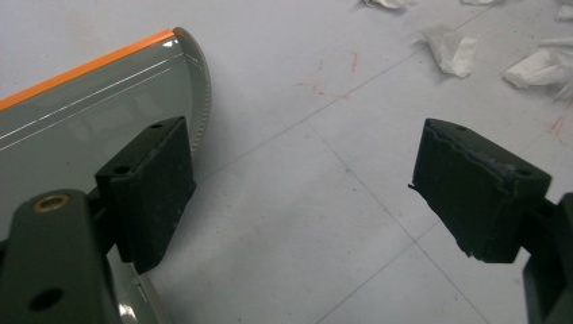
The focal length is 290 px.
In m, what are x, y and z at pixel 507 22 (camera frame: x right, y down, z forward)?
(0.166, -0.106, 0.219)

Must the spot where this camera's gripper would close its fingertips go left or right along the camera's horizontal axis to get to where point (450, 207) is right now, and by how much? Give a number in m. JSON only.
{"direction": "right", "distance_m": 0.044}

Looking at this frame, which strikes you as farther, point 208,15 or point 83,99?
point 208,15

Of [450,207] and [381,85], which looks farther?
[381,85]

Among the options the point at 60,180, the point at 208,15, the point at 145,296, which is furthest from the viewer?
the point at 208,15

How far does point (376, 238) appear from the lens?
151 millimetres

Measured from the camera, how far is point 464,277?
0.141 m

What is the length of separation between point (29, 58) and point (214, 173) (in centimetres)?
17.4

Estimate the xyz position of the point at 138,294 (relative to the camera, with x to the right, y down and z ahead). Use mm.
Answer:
(-71, 63, 139)

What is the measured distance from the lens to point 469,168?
3.06 inches

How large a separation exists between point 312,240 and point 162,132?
3.74 inches

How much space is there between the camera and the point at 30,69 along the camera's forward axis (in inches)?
8.23

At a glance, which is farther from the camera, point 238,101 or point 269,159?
point 238,101

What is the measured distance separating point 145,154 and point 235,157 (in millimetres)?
98

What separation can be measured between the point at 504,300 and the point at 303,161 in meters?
0.118

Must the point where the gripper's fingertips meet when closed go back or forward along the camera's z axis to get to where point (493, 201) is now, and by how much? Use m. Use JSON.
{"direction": "back", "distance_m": 0.036}

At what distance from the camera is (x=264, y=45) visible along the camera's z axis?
21.7cm

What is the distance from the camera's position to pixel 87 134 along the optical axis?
183 mm

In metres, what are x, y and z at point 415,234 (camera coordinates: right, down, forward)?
(0.067, 0.037, 0.151)

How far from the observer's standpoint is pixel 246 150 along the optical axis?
17.7cm

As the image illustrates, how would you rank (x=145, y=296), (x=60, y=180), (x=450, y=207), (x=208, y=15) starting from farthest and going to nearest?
(x=208, y=15)
(x=60, y=180)
(x=145, y=296)
(x=450, y=207)

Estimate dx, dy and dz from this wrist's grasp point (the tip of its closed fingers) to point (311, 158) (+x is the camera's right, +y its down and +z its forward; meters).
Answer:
(0.010, 0.003, 0.065)

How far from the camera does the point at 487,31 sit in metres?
0.215

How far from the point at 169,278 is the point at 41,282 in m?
0.104

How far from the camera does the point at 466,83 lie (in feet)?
0.638

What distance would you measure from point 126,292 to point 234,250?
0.177 feet

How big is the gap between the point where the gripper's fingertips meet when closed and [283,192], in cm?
6.1
